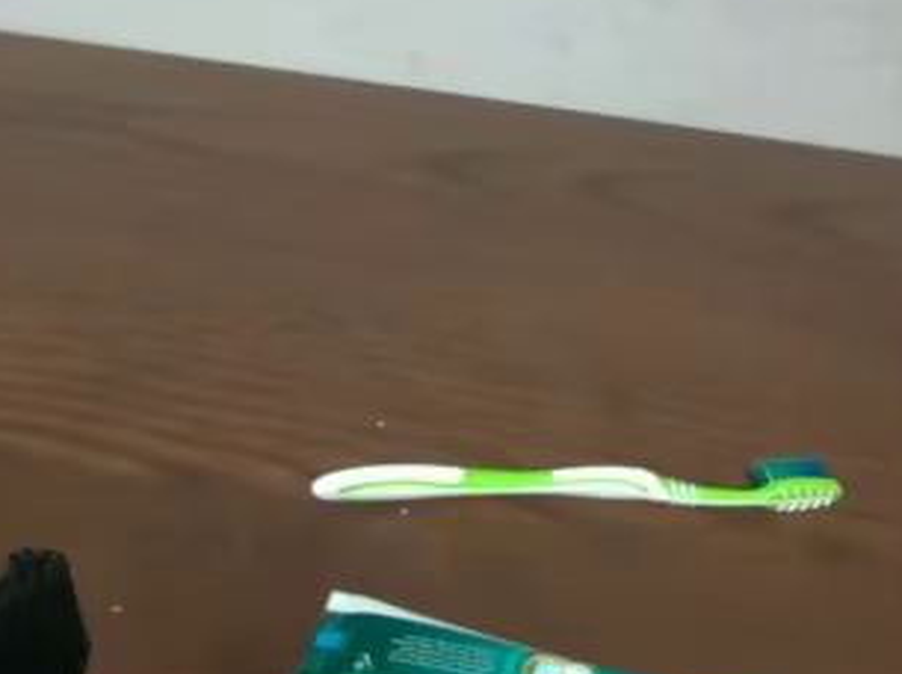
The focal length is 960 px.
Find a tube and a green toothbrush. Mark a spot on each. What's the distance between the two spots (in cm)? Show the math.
Tube: pixel (403, 663), depth ≈ 26.0 cm
Green toothbrush: pixel (791, 486), depth ≈ 34.9 cm
Difference across the image ≈ 13.3 cm
Depth difference = 34.9 − 26.0 = 8.9 cm
Distance = √(difference across the image² + depth difference²) = √(13.3² + 8.9²) = 16.0 cm
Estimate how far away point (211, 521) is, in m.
0.304
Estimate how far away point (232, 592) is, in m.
0.283
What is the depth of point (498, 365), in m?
0.391
